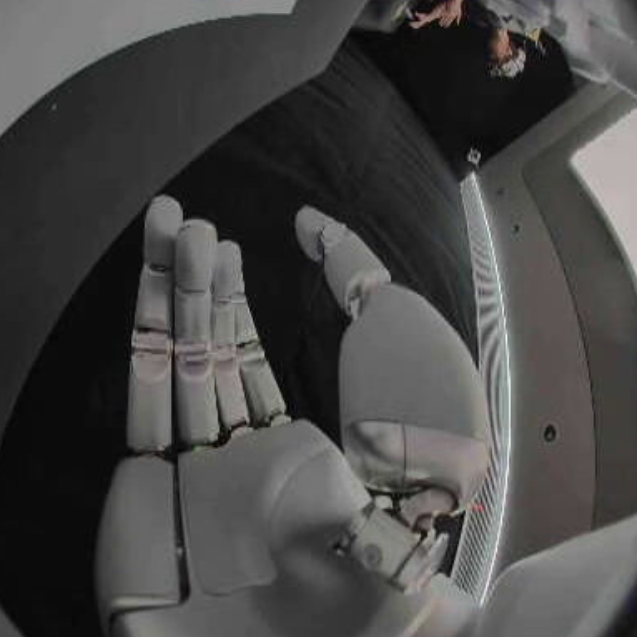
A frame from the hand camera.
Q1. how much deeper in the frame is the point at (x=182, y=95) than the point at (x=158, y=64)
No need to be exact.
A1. 5 centimeters

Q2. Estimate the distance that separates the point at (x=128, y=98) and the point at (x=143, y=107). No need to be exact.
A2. 2 centimeters

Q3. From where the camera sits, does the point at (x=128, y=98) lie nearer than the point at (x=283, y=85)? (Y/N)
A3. Y

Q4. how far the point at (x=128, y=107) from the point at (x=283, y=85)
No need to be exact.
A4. 42 centimeters

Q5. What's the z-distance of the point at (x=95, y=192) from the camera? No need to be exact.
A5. 12 centimeters

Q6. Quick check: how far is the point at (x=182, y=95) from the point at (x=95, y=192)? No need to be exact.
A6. 12 centimeters

